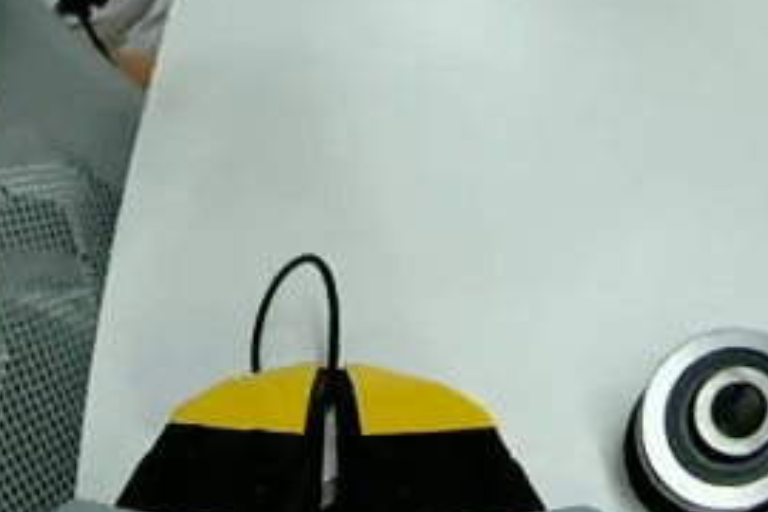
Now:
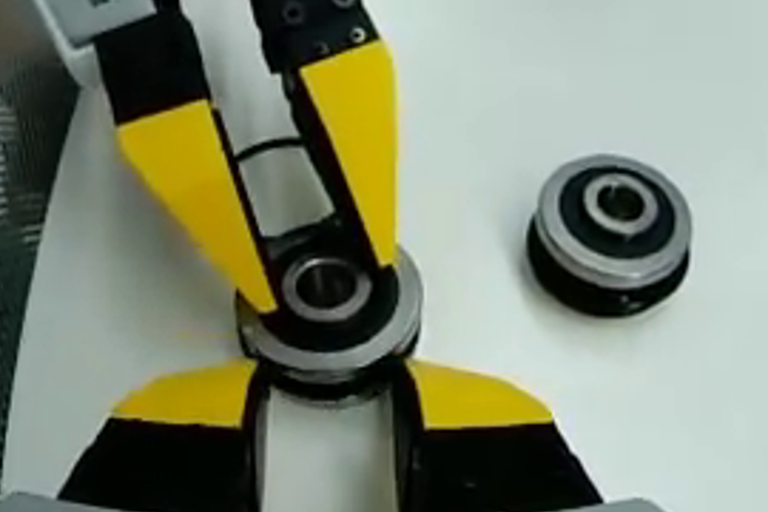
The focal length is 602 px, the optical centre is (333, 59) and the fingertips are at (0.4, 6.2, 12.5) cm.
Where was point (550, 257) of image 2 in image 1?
[652, 486]
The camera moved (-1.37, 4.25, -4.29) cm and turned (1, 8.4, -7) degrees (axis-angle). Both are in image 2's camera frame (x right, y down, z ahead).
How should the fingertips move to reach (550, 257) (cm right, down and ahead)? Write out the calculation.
Same point in image 1: (652, 486)
Lens distortion: too large to triangulate
Depth ≈ 13.2 cm
Right of the camera ≈ 5.2 cm
Down from the camera ≈ 4.7 cm
From the fingertips = (right, down, depth) − fingertips = (5.2, 4.7, 13.2) − (0.4, 6.2, 12.5) = (4.8, -1.5, 0.7) cm
Between the fingers? maybe
